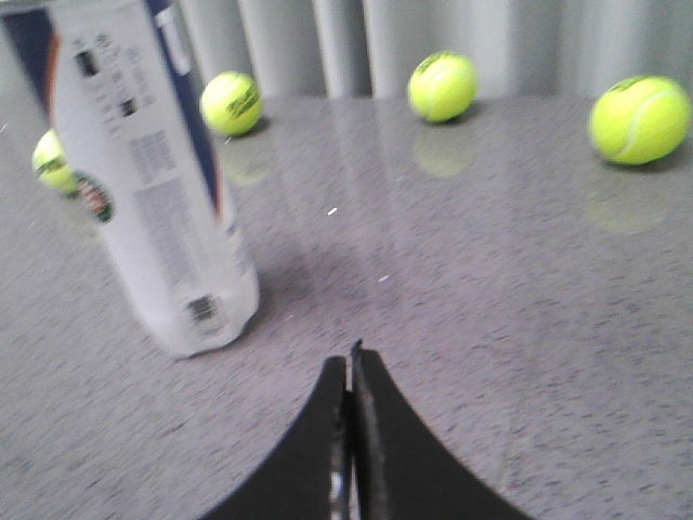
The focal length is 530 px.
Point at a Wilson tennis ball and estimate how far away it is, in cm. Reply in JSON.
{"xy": [230, 102], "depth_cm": 60.4}
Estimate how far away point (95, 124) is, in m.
0.24
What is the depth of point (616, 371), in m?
0.27
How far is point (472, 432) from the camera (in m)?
0.26
